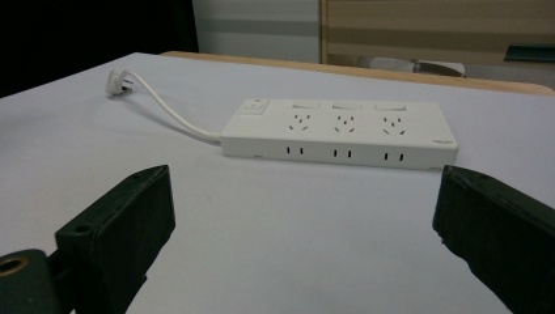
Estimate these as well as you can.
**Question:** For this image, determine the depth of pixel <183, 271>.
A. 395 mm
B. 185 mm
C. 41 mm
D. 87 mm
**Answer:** B.

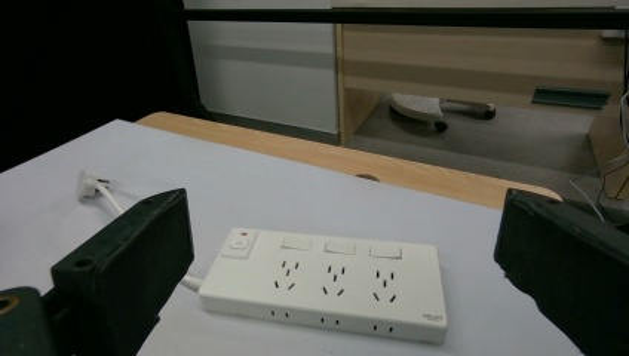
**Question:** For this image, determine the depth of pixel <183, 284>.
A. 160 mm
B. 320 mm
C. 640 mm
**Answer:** B.

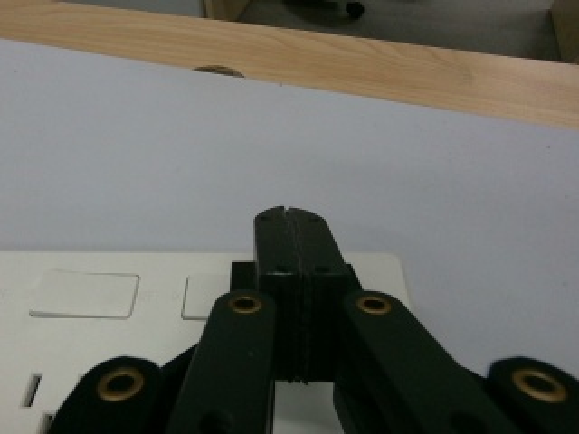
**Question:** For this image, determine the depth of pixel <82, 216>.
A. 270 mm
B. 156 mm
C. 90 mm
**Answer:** B.

